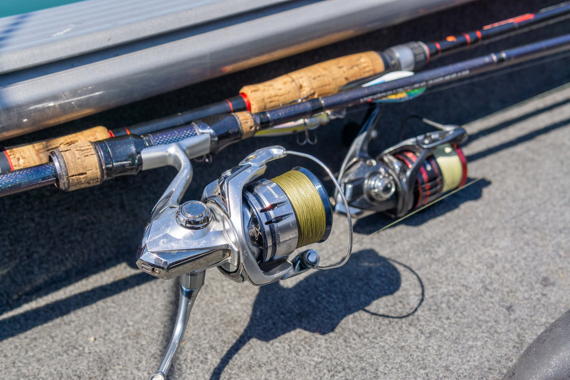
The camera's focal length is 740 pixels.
The reel spool @ (x=286, y=213) measures 0.048 m across.
The true length of the spool lip @ (x=322, y=199), not its pixel size, is 0.044 m.
The camera's distance to the spool lip @ (x=322, y=199) comes out to 0.442 m.
The real-world distance between the spool lip @ (x=322, y=199) and the reel spool @ (x=286, y=213) is approximately 0.026 m.
